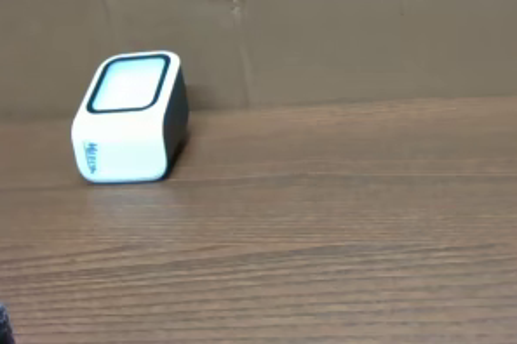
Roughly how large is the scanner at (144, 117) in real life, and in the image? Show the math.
True size ≈ 10.8 cm
Edges: (75, 117), (188, 117)
Size in the image = 188 - 75 = 113 px
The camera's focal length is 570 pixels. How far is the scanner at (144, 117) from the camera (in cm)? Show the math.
Depth = focal length · true size / size in the image = 570 · 10.8 / 113 = 54.5 cm
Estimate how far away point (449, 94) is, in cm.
60.9
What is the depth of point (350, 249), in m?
0.40
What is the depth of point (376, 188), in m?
0.47
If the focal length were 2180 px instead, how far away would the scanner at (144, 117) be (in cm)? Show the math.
Depth = focal length · true size / size in the image = 2180 · 10.8 / 113 = 208.4 cm
